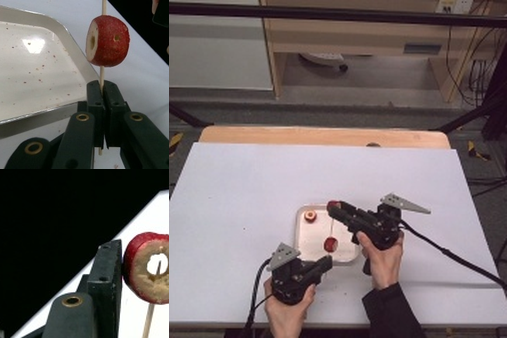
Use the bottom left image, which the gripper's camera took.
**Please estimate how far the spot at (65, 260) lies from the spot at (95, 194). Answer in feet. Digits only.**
1.2

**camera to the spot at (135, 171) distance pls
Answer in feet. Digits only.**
4.5

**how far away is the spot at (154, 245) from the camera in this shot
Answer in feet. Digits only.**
0.3

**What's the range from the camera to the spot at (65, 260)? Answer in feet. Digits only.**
4.3

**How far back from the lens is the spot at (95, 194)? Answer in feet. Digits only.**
4.3

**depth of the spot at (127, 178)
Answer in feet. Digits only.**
4.4

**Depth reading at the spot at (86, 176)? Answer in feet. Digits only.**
4.2

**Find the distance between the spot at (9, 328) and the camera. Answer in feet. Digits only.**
4.2

